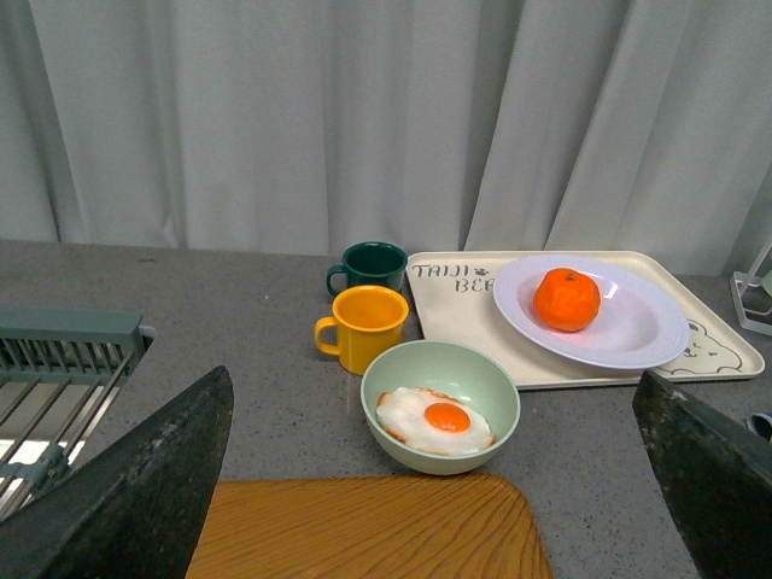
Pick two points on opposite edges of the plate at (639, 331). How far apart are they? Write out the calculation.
Physical size ≈ 22.6 cm
Edges: (496, 280), (686, 343)
Apparent size = √((686 - 496)² + (343 - 280)²) = 200 px
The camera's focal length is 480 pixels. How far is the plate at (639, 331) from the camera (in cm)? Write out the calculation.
Depth = focal length × physical size / apparent size = 480 × 22.6 / 200 = 54.2 cm
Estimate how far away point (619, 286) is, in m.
0.651
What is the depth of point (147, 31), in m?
0.559
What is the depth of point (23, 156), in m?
0.633
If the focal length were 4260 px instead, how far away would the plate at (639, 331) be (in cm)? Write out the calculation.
Depth = focal length × physical size / apparent size = 4260 × 22.6 / 200 = 481.4 cm
